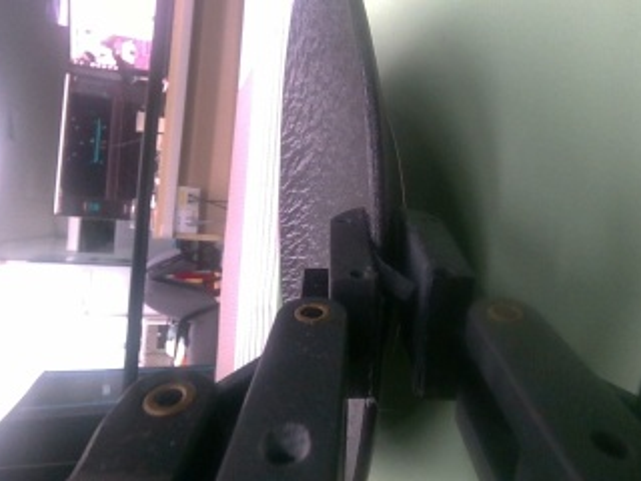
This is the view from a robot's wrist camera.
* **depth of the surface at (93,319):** 443.5 cm
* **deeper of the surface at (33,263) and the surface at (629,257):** The surface at (33,263)
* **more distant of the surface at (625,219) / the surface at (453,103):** The surface at (453,103)
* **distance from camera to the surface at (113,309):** 457.1 cm
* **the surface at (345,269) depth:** 8.6 cm
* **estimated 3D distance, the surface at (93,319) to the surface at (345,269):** 497.3 cm
